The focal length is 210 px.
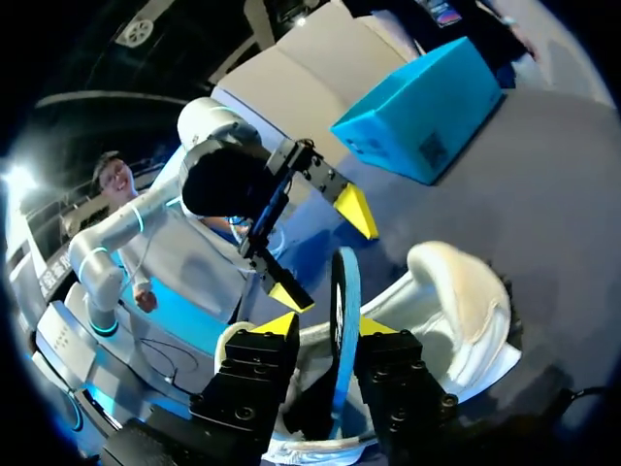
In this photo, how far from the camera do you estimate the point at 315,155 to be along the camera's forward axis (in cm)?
15.9

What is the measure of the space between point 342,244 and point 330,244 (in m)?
0.045

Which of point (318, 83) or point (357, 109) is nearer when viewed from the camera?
point (357, 109)

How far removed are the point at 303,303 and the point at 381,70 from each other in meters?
2.141

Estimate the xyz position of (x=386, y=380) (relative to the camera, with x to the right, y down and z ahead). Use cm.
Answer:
(2.4, 5.3, 6.1)

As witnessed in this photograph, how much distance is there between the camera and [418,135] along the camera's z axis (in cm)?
24.1

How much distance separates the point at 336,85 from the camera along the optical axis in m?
1.497

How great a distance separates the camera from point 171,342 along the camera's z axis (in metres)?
1.629

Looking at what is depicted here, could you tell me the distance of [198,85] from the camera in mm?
3074

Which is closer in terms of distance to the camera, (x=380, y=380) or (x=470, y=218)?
(x=380, y=380)

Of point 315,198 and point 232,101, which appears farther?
point 232,101

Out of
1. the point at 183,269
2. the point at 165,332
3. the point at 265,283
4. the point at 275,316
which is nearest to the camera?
the point at 265,283

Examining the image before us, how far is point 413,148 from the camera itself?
0.821ft

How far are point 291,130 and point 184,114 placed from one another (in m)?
1.461

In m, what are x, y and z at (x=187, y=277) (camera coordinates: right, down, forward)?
(-0.543, 0.152, 0.670)

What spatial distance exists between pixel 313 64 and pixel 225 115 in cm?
185.6

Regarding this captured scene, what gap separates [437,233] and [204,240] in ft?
2.462

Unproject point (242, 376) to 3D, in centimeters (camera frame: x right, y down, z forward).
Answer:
(-3.2, 5.4, 6.2)

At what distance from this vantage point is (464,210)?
0.206 m

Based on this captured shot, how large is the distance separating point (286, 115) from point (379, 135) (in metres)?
1.529

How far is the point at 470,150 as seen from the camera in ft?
0.792

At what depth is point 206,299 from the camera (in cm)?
72.1

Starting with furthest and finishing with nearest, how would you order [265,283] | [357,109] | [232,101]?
[232,101] → [357,109] → [265,283]
